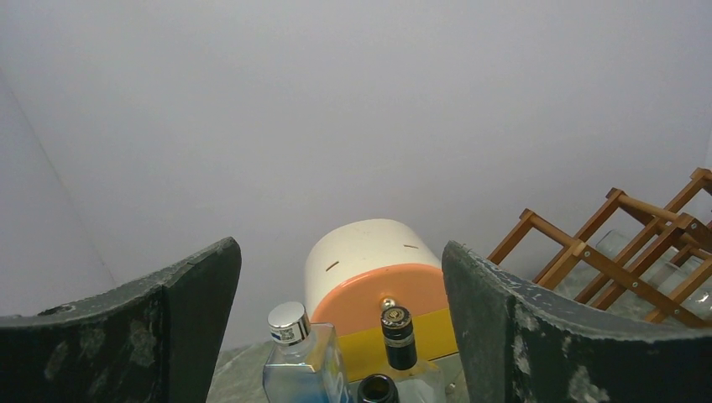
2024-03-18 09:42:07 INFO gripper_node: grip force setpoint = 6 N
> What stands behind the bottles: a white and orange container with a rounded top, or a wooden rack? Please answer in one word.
Container
> Say the depth of the cream-and-orange box at column 374, row 285. Roughly is fine.
approx. 45 centimetres
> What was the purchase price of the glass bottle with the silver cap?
The photo cannot show its price.
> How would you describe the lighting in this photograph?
Rather dim and muted.
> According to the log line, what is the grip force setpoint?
6 N
